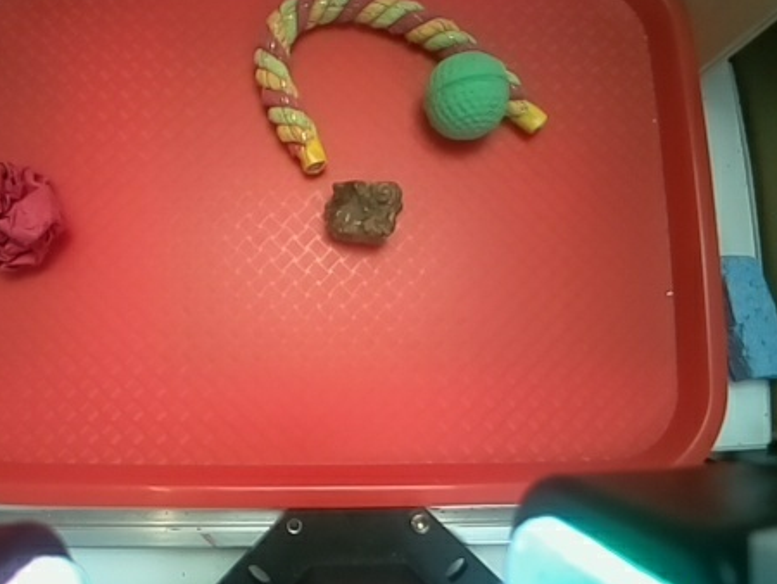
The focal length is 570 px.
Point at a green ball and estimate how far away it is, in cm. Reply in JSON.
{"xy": [463, 94], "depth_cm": 26.8}
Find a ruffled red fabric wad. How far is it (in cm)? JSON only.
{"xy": [11, 216], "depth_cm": 26.3}
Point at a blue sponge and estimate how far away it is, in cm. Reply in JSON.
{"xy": [757, 317], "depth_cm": 28.6}
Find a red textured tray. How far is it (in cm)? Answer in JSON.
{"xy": [299, 387], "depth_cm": 29.1}
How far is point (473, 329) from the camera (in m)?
0.29
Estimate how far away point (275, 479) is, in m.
0.28
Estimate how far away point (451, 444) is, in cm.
29.1
